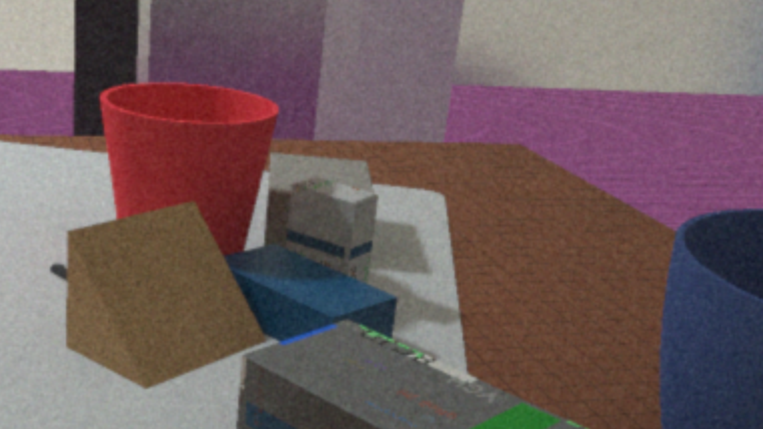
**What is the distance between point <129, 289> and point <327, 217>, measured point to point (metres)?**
about 0.123 m

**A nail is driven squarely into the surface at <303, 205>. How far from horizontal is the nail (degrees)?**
about 0 deg

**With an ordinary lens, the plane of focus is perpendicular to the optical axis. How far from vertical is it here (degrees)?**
about 17 deg

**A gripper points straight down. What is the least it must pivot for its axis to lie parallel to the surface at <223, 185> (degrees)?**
about 9 deg

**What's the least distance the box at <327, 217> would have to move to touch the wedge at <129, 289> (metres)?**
about 0.063 m

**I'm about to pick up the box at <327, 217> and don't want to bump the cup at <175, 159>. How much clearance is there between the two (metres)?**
about 0.016 m

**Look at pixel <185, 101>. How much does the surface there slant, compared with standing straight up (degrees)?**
about 9 deg

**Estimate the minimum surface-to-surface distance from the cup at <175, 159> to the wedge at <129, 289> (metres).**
about 0.019 m

